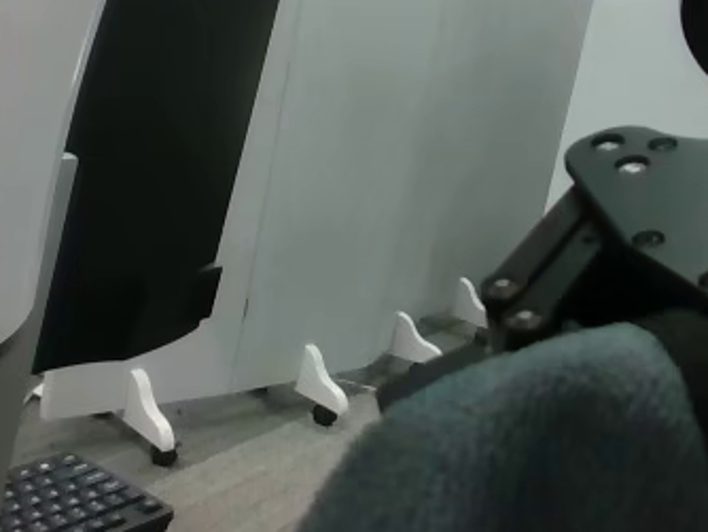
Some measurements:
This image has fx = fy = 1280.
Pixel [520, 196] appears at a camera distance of 325 cm.
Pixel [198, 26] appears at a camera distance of 96 cm.
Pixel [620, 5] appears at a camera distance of 79 cm.
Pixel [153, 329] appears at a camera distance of 101 cm.
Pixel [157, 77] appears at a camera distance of 93 cm.
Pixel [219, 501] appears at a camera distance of 221 cm.
